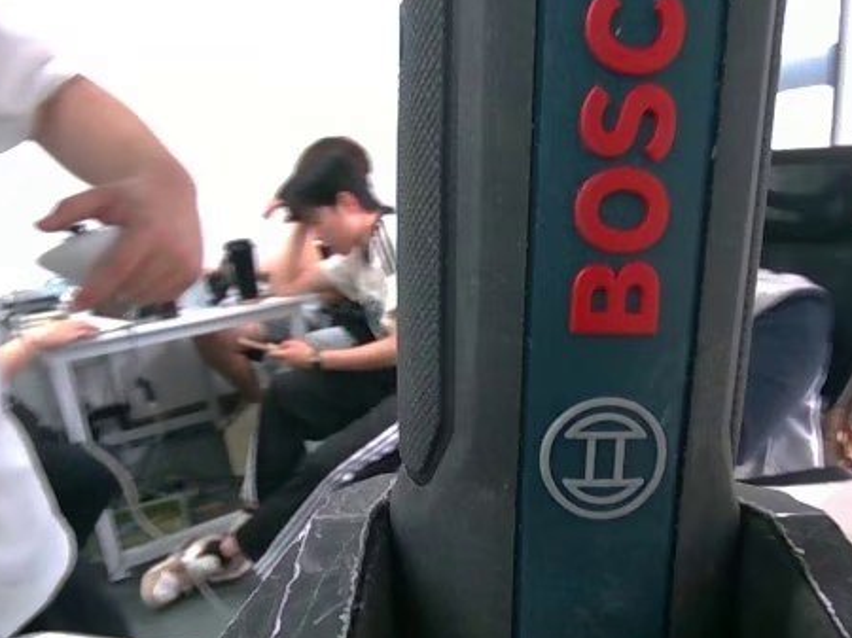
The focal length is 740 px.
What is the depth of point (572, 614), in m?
0.071
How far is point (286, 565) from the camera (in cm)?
7.0
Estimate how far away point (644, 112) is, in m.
0.060
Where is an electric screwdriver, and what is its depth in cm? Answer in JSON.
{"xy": [587, 105], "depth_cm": 5.9}
